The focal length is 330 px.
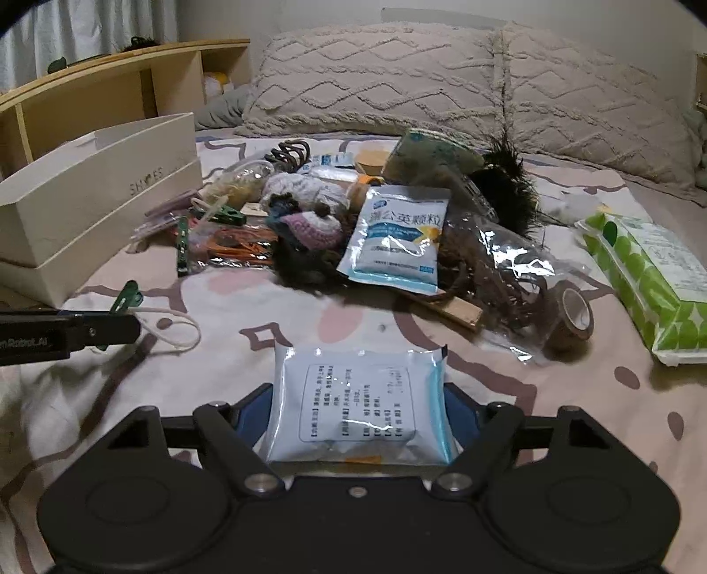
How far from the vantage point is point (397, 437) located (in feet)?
0.374

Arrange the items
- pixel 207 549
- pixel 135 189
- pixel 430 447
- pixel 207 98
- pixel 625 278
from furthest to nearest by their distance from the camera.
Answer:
1. pixel 207 98
2. pixel 135 189
3. pixel 625 278
4. pixel 430 447
5. pixel 207 549

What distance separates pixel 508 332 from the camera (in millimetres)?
196

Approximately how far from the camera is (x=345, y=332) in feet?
0.680

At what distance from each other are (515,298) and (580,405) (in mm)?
79

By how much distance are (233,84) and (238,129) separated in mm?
621

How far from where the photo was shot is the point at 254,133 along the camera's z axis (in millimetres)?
721

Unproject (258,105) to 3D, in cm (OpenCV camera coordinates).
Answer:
(-26.0, -51.8, 70.1)

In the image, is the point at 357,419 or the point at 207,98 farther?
the point at 207,98

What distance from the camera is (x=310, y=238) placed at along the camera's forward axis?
0.225 m

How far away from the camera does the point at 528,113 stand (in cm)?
62.5

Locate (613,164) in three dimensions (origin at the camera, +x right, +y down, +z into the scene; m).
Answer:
(0.635, -0.359, 0.587)

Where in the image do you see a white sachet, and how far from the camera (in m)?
(358,406), 0.123 m

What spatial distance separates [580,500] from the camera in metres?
0.042

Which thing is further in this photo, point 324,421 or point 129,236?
point 129,236

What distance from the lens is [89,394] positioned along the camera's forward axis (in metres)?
0.158

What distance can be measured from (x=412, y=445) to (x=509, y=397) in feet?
0.265

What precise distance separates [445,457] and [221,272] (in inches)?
8.71
